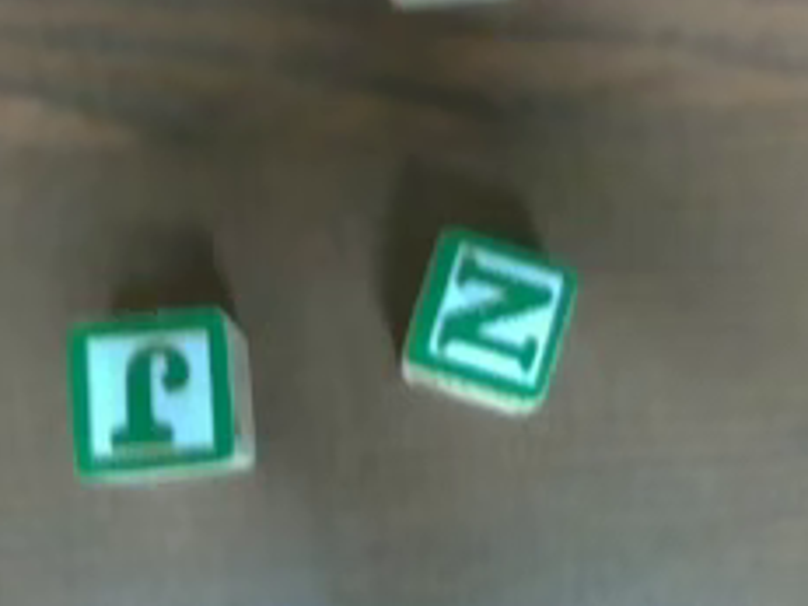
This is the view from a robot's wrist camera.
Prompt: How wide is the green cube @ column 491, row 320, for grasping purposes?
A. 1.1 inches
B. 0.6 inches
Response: A

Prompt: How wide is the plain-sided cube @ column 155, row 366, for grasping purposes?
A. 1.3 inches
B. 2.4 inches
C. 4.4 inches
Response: A

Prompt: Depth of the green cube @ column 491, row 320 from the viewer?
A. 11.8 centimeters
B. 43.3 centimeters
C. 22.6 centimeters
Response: C

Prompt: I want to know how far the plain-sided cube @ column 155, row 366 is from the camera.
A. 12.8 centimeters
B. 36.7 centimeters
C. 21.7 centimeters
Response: C

